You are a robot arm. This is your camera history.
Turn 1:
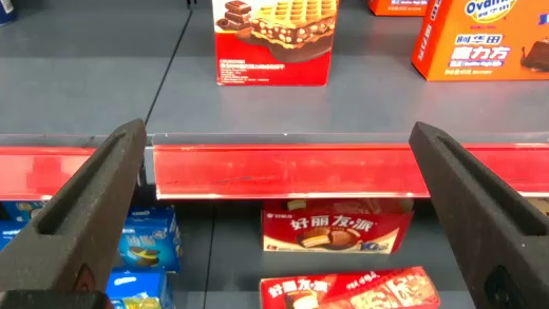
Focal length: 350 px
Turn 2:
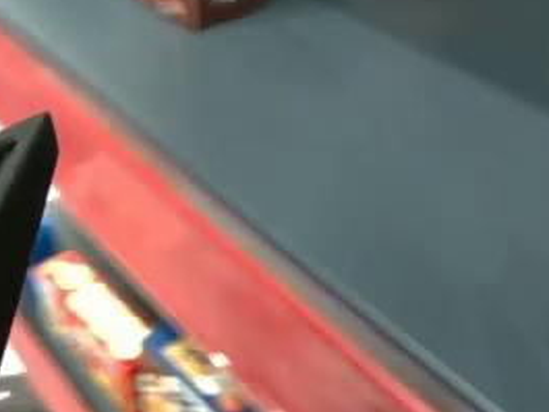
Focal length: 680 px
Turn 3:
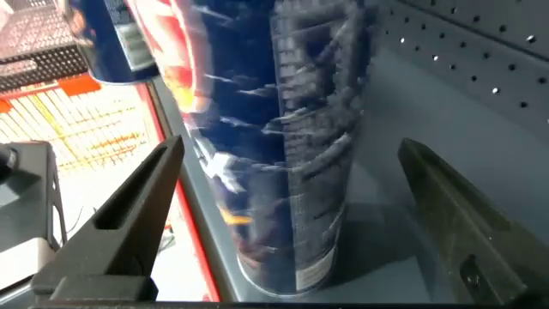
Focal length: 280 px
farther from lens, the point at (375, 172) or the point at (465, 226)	the point at (375, 172)
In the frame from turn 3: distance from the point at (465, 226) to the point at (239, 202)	0.080 m
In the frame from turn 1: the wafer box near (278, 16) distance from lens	0.272 m
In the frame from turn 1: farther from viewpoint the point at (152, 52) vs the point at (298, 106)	the point at (152, 52)
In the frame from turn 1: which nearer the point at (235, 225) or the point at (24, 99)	the point at (24, 99)
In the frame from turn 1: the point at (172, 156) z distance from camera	0.248 m
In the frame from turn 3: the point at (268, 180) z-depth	0.108 m
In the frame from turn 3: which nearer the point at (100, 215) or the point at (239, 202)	the point at (100, 215)
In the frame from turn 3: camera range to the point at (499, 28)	0.250 m
